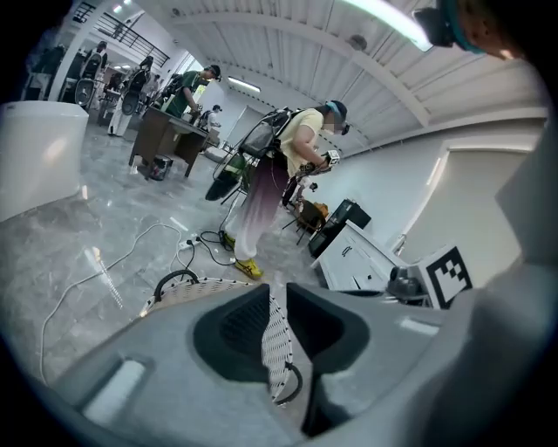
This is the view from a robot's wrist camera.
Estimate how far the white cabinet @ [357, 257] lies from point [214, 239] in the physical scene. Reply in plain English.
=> Somewhere around 1.30 meters.
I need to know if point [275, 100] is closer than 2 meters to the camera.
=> Nope.
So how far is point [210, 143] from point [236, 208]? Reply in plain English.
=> Roughly 3.98 meters.
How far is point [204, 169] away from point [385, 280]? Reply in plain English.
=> Estimated: 3.42 meters.
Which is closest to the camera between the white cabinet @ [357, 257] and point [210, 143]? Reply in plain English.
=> The white cabinet @ [357, 257] is nearer.
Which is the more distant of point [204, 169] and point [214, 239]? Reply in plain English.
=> The farther one is point [204, 169].
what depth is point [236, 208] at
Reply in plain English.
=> Close to 1.90 meters.
